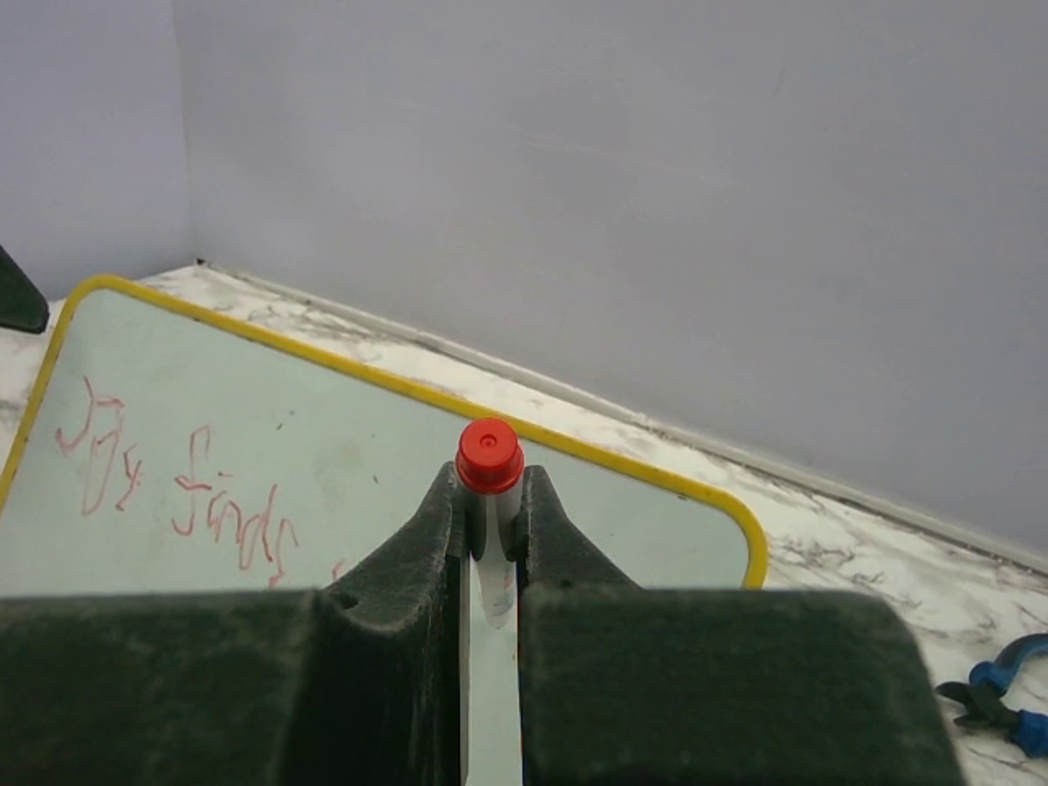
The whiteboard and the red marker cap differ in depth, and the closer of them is the red marker cap.
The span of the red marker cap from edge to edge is 1.0 cm.
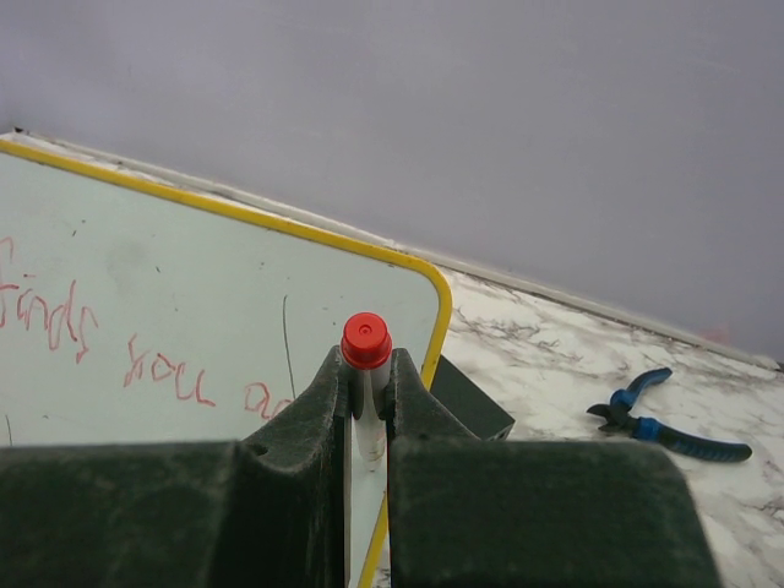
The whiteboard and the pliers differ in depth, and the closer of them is the whiteboard.
